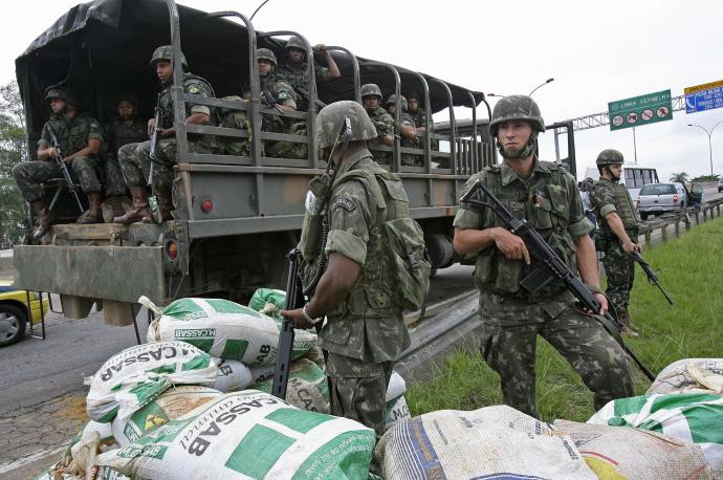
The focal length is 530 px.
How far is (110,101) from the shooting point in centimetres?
544

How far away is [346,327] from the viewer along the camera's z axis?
2.00m

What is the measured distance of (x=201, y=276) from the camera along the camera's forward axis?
4.09m

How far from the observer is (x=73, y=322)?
6.88 metres

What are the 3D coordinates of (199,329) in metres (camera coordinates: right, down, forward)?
(-0.69, 0.38, 2.27)

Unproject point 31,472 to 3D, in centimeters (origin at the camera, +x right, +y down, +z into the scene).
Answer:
(-169, 119, 271)

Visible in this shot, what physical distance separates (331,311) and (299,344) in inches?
23.4

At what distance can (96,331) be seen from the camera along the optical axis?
6.18 meters

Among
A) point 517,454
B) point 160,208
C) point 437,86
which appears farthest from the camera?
point 437,86

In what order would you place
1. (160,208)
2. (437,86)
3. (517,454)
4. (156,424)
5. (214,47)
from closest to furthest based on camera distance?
(517,454)
(156,424)
(160,208)
(214,47)
(437,86)

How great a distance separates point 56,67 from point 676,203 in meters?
21.4

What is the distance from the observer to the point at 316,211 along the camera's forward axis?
2047 mm

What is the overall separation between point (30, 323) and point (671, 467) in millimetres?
6330

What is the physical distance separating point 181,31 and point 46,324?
4.40 m

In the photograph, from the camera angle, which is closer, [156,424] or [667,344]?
[156,424]

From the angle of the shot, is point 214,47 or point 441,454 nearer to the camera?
point 441,454

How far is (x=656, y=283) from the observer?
505cm

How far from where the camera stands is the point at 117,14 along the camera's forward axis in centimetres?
356

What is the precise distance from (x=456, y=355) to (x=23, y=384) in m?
3.43

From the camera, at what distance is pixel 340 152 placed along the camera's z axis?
6.86 ft

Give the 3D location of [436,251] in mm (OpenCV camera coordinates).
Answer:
(994, 146, 7020)

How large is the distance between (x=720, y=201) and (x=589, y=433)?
2005 cm

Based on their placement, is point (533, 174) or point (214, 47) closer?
point (533, 174)
